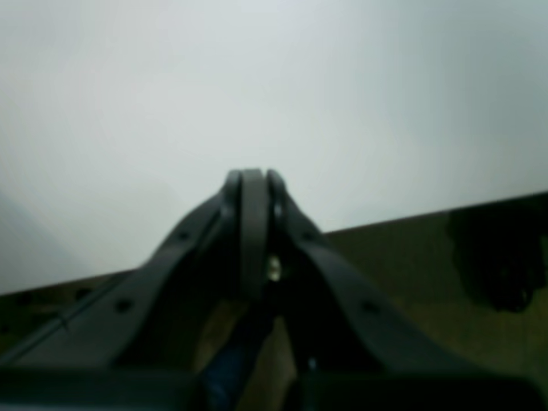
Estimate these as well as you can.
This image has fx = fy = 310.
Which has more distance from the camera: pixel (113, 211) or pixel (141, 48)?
Pixel (113, 211)
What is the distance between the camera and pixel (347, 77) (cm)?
13.8 centimeters
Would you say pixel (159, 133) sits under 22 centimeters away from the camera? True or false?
True
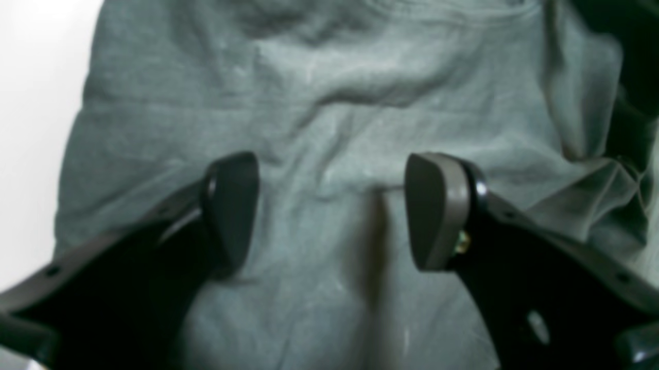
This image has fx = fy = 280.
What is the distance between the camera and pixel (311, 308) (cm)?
14.1 centimeters
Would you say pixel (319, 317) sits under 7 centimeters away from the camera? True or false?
False
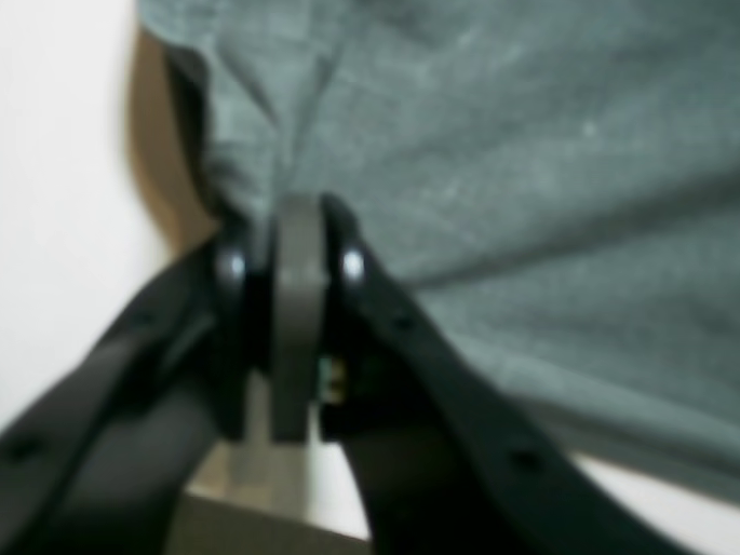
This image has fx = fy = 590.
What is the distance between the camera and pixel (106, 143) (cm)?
12.0 centimeters
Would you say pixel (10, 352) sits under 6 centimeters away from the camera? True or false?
False
